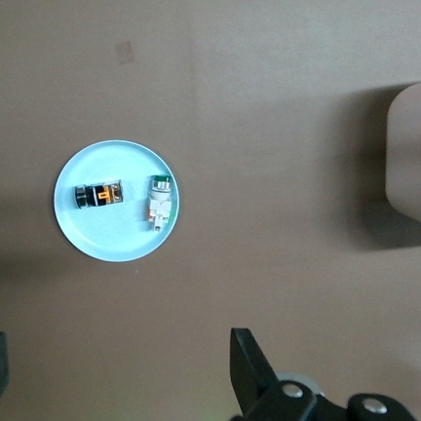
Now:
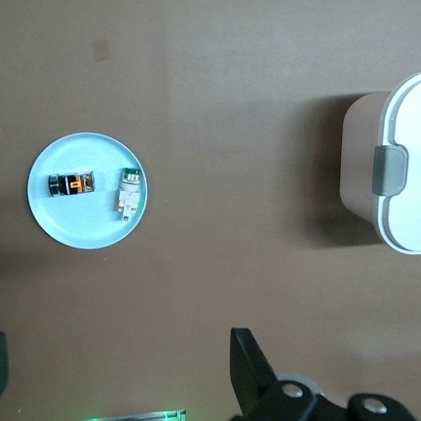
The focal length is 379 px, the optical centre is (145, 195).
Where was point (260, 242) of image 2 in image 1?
[300, 247]
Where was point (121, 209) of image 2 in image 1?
[152, 218]
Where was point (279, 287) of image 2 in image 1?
[321, 294]
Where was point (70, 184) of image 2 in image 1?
[98, 195]
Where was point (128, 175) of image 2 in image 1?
[158, 183]
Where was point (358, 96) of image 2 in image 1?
[404, 87]
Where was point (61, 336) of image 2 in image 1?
[94, 352]
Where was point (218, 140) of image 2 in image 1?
[252, 141]
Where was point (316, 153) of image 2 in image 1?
[358, 150]
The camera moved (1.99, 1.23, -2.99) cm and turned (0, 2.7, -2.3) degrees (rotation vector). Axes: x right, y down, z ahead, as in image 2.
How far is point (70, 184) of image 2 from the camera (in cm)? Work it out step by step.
Match in image 1: (98, 195)
Lens distortion: small
With the camera's turn undone = (98, 195) rotated by (0, -2.7, 2.3) degrees = (80, 193)
Disparity in x = 80 - 70 = 10 px
Pixels from centre = 80 - 145 = -65 px
Depth = (focal length × move right - pixels from centre × move ahead) / disparity = (379 × 1.99 - (-65) × (-2.99)) / 10 = (754.21 - 194.35) / 10 = 559.86 / 10 = 56.0 cm
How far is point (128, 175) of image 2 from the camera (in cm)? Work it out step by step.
Match in image 1: (158, 183)
Lens distortion: small
With the camera's turn undone = (158, 183) rotated by (0, -2.7, 2.3) degrees = (141, 183)
Disparity in x = 141 - 128 = 13 px
Pixels from centre = 141 - 145 = -4 px
Depth = (focal length × move right - pixels from centre × move ahead) / disparity = (379 × 1.99 - (-4) × (-2.99)) / 13 = (754.21 - 11.96) / 13 = 742.25 / 13 = 57.1 cm
